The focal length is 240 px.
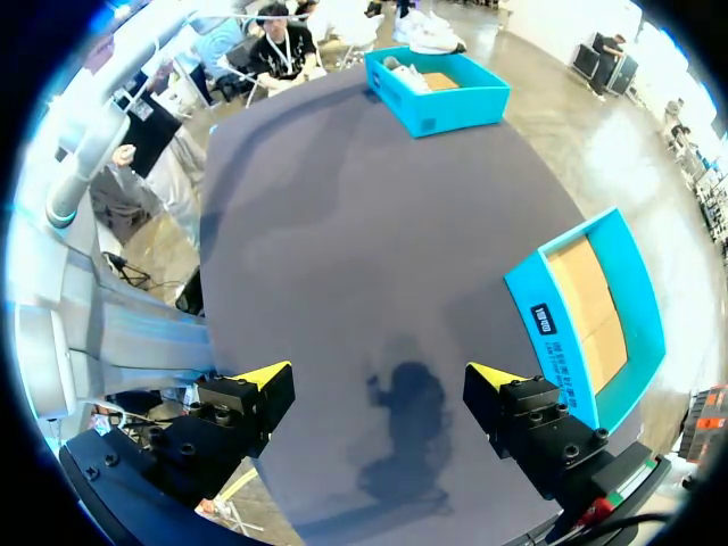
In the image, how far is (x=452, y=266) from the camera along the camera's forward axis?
1.457 ft

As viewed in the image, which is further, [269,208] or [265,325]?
[269,208]

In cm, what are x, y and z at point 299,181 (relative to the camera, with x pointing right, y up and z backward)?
(-19.9, 24.3, -53.3)

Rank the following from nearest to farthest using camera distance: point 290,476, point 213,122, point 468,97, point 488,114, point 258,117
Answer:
1. point 290,476
2. point 468,97
3. point 488,114
4. point 258,117
5. point 213,122

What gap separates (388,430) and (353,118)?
2.564 ft

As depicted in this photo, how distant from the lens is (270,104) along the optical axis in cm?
67.7

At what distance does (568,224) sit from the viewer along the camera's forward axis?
17.58 inches

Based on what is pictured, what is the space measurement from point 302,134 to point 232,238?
0.361 meters

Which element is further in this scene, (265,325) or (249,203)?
(249,203)

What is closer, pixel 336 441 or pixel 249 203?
pixel 336 441

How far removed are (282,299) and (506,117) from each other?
2307mm

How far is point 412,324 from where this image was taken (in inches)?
16.59

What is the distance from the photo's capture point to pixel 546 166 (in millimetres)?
497

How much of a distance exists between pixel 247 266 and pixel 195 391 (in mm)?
771

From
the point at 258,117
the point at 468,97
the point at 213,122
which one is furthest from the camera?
the point at 213,122

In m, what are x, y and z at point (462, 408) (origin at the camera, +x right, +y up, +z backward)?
(0.149, -0.234, -0.371)

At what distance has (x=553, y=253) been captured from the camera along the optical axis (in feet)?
1.322

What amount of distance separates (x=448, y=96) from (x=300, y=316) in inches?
23.38

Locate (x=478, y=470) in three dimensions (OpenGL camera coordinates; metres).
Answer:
(0.192, -0.373, -0.328)

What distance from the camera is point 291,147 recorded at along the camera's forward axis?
575 millimetres

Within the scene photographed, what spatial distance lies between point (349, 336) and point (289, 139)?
1.924ft

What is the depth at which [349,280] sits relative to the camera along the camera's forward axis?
45.3 cm

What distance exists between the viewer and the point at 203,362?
70.9cm
